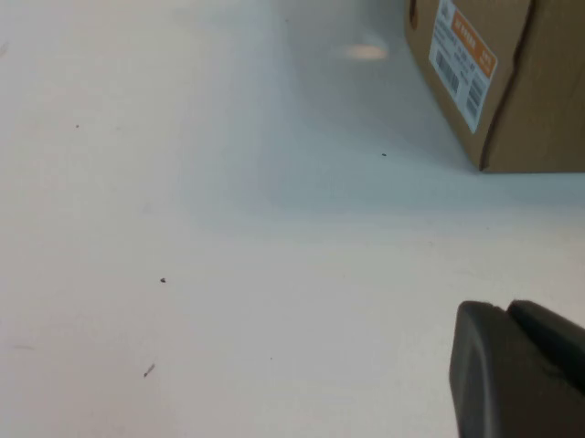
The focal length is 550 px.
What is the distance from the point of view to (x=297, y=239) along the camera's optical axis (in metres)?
0.30

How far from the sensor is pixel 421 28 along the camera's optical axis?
17.45 inches

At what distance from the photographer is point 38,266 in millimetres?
280

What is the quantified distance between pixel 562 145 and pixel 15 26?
0.45 metres

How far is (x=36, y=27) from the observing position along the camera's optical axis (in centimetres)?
48.5

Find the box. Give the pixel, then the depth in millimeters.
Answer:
(493,72), 319 millimeters

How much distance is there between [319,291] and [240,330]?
0.04 m

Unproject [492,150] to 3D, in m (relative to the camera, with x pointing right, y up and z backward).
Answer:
(0.123, 0.050, -0.339)

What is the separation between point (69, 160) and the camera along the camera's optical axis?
346mm

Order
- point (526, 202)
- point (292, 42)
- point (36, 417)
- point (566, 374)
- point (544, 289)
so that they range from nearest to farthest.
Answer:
1. point (566, 374)
2. point (36, 417)
3. point (544, 289)
4. point (526, 202)
5. point (292, 42)

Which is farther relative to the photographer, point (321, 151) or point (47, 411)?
point (321, 151)

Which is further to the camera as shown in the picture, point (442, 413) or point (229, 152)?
point (229, 152)

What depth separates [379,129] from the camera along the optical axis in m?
0.39

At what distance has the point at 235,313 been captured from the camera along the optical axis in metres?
0.26

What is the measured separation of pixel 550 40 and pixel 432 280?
14.0 cm

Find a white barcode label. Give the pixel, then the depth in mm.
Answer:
(464, 59), 360 mm

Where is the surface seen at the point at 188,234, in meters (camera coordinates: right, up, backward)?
(-0.055, -0.001, -0.301)

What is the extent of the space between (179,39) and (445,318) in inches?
13.44

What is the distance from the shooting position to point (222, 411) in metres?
0.23
